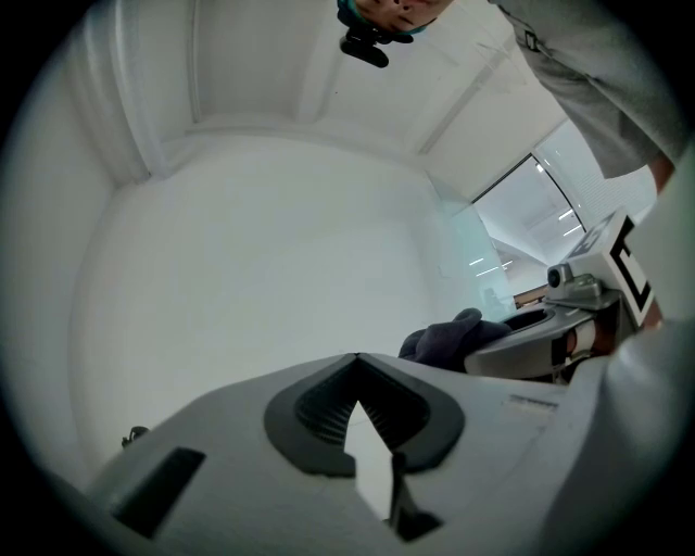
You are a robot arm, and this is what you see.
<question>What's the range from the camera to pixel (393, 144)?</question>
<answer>Seen from the camera, pixel (393, 144) lies at a depth of 1492 mm.</answer>
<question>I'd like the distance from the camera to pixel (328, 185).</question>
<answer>From the lens, pixel (328, 185) is about 1010 mm away.</answer>
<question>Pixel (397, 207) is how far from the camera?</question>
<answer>The range from the camera to pixel (397, 207) is 1133 mm.</answer>
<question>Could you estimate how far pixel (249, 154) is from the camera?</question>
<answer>The picture puts pixel (249, 154) at a depth of 932 mm.</answer>
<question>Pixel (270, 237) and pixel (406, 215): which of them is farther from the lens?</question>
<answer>Of pixel (270, 237) and pixel (406, 215), the one sitting further away is pixel (406, 215).</answer>
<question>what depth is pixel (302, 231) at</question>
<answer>Relative to the camera, pixel (302, 231) sits at a depth of 811 mm.</answer>
